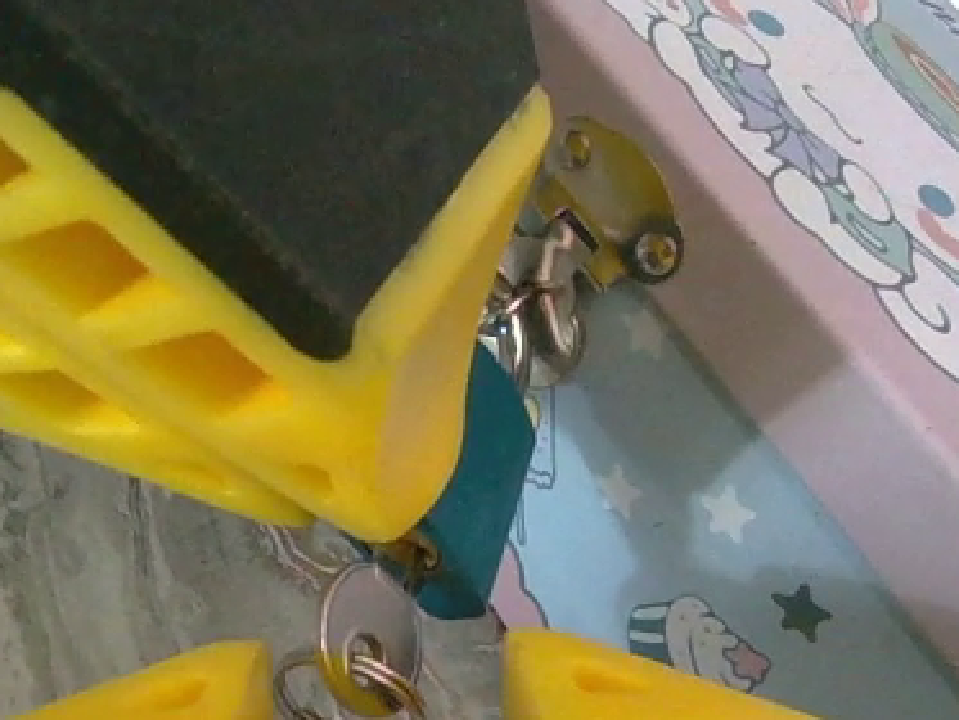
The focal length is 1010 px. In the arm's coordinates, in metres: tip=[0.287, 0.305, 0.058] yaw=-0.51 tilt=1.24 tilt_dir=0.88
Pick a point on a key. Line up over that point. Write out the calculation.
Key: at (376, 605)
Spot straight below the gripper: (386, 688)
Gap right in the image ≈ -0.002 m
Gap up in the image ≈ 0.007 m
Image right, in the arm's axes = (cos(yaw), sin(yaw)) = (cos(-0.51), sin(-0.51)) = (0.873, -0.488)
Image up, in the arm's axes = (-sin(yaw), cos(yaw)) = (0.488, 0.873)
Move = gap right × image right + gap up × image up = -0.002 × (0.873, -0.488) + 0.007 × (0.488, 0.873) = (0.002, 0.007) m
Target = tip + move = (0.287, 0.305) + (0.002, 0.007) = (0.289, 0.312) m
Length of the move = √(0.002² + 0.007²) = 0.007 m
Lined up before the move (within 0.02 m)? 0.007 < 0.02, so yes
